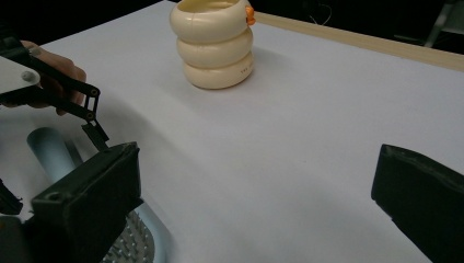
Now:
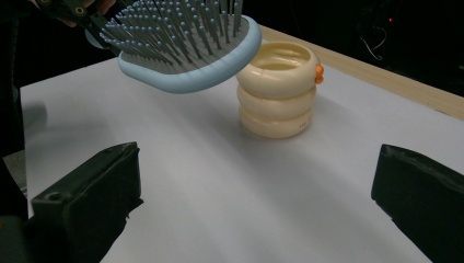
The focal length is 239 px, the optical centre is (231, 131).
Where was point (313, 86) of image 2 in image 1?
[247, 27]
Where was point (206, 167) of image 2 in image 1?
[153, 123]
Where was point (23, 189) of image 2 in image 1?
out of view
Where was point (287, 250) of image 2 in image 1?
[234, 178]
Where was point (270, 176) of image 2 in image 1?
[217, 121]
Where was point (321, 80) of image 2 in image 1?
[253, 21]
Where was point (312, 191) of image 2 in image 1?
[257, 126]
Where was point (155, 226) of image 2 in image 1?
hidden
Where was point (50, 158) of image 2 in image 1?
out of view
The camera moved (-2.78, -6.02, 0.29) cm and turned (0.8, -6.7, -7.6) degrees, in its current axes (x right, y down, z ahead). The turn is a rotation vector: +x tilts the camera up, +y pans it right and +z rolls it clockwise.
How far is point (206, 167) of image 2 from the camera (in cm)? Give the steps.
Match in image 1: (153, 123)
Lens distortion: small
With the camera's turn undone = (153, 123) rotated by (-0.8, 6.7, 7.6) degrees = (184, 118)
Parallax in y = 118 - 167 = -49 px
Pixels from centre = 118 - 131 = -13 px
Depth = (focal length * move down - pixels from centre * move ahead) / parallax = (239 * (-6.02) - (-13) * 0.29) / (-49) = (-1438.78 - (-3.77)) / (-49) = -1435.01 / (-49) = 29.3 cm
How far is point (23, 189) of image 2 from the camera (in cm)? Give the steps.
Match in image 1: out of view, so can't triangulate
Depth by eye ~ 30.2 cm
